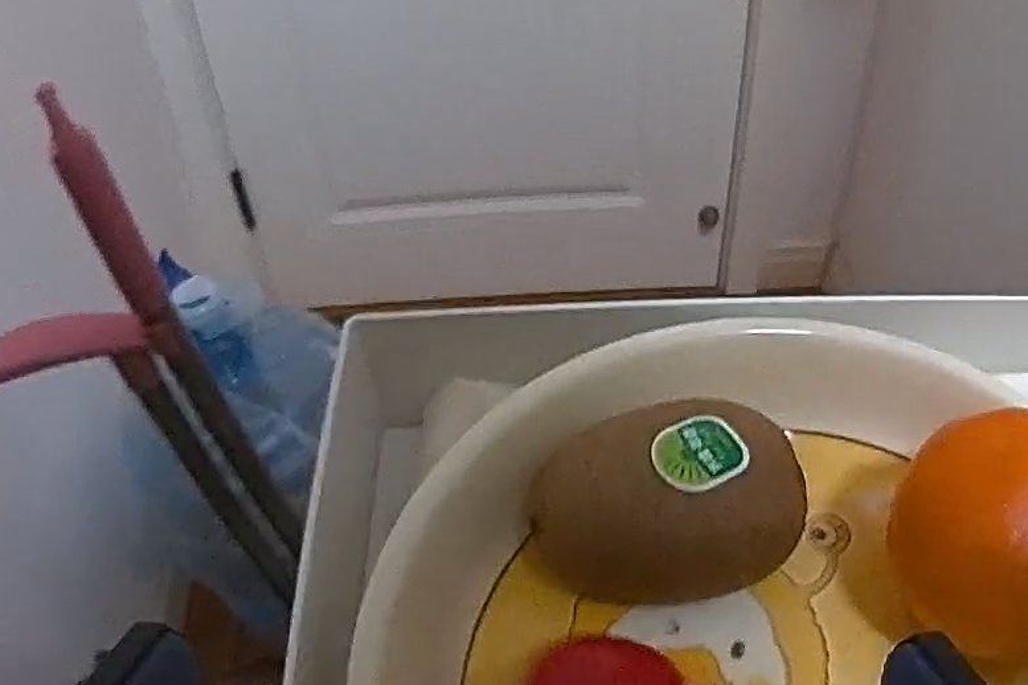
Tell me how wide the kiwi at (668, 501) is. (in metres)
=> Maybe 0.062 m.
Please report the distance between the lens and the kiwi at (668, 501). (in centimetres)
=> Close to 16.8 cm.
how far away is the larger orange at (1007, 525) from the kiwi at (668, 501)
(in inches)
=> That's roughly 2.9 in.
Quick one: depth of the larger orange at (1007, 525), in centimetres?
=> It's 15.0 cm away.
